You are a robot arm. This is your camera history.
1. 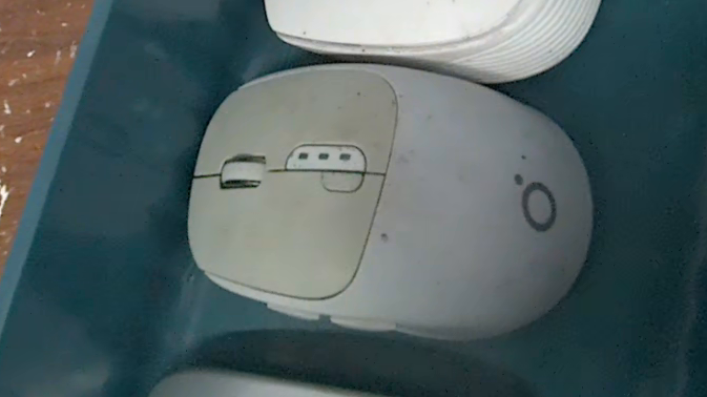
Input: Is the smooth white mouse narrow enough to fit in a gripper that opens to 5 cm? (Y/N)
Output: N.
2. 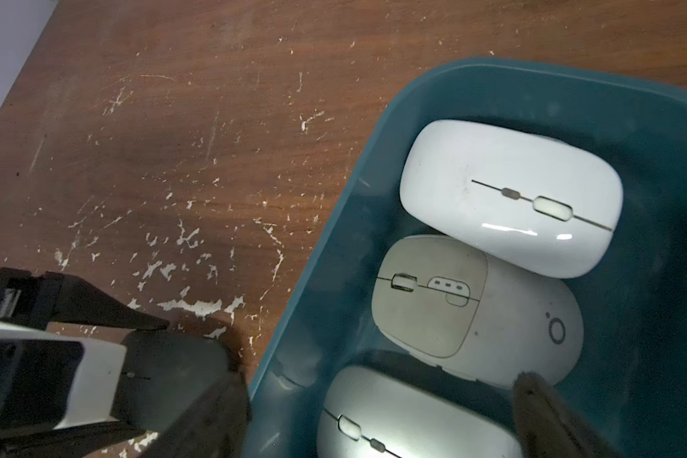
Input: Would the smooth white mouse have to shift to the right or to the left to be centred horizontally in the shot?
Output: Left.
